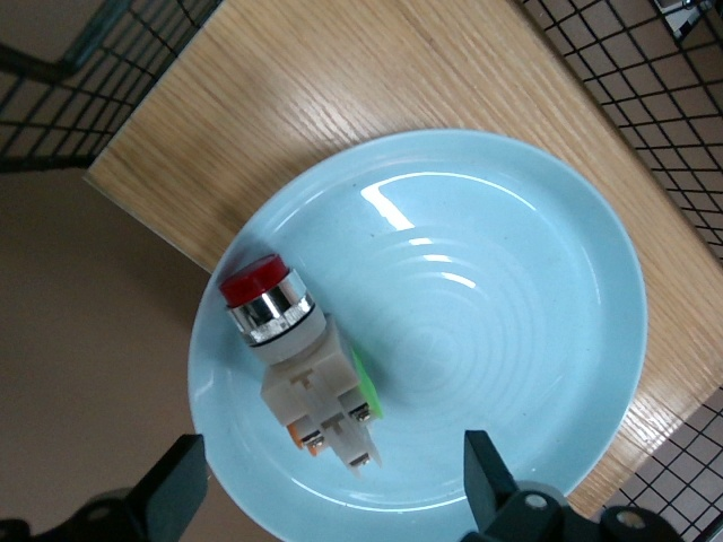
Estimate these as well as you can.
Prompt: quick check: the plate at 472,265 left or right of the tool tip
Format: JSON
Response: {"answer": "right"}

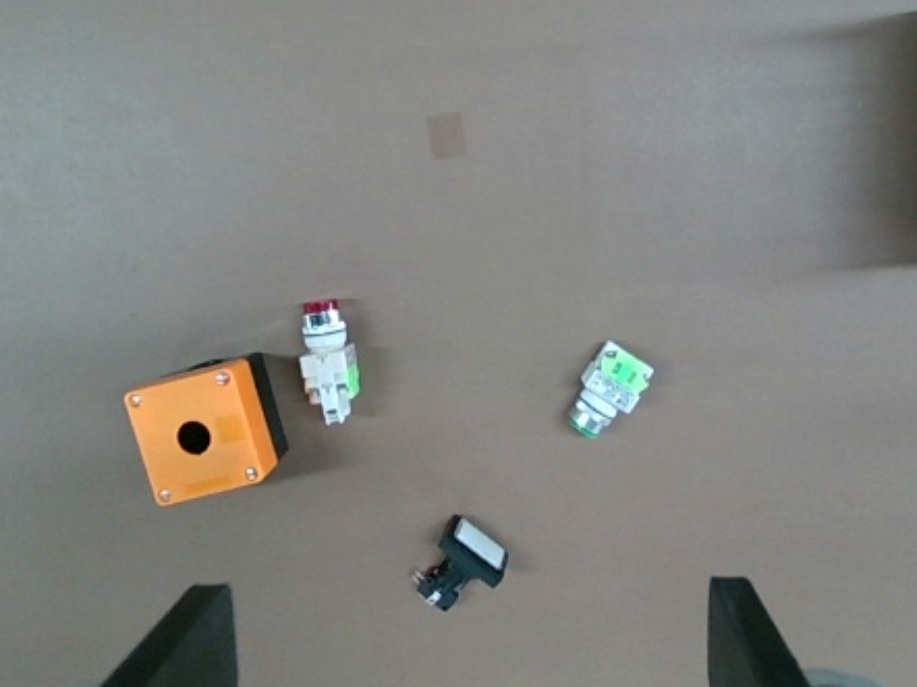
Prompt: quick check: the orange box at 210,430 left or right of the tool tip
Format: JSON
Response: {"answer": "left"}

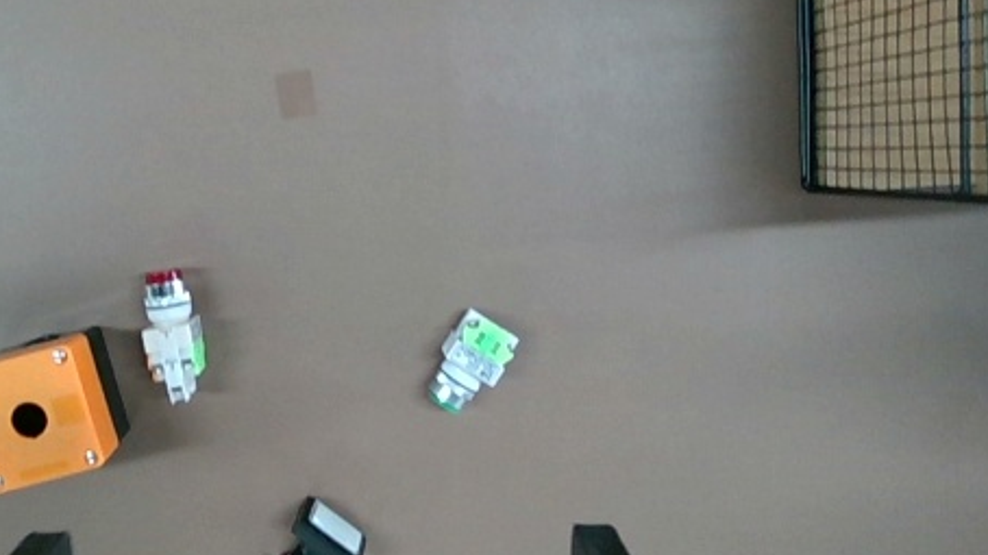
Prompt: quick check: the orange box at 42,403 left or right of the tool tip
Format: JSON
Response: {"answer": "left"}

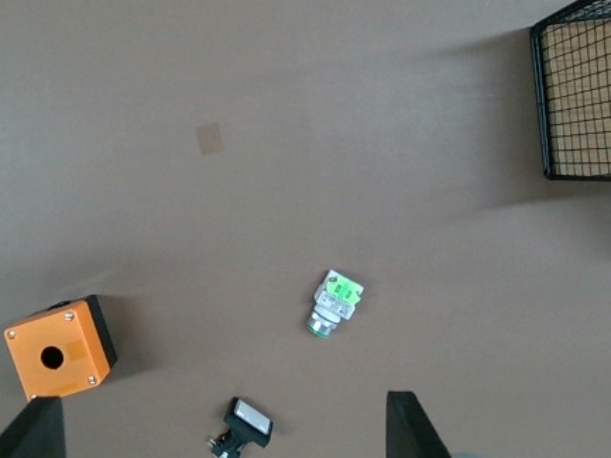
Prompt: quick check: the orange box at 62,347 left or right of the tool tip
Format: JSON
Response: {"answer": "left"}

